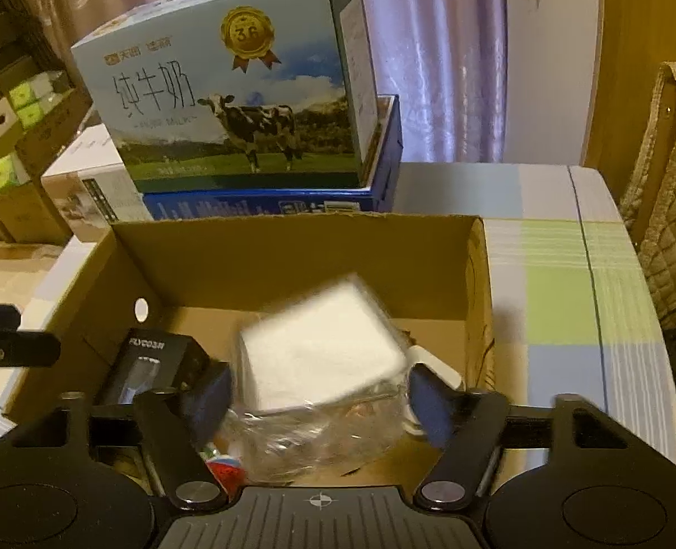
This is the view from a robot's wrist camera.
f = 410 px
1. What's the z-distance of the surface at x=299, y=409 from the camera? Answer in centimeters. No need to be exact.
about 12 cm
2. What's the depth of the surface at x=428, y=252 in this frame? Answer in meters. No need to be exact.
about 0.32 m
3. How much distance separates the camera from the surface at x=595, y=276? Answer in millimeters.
about 386 mm
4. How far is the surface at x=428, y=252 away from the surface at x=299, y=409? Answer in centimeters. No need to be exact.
about 22 cm
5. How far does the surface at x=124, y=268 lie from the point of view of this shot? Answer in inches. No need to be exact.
about 15 in
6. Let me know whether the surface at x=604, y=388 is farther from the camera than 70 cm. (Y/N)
N
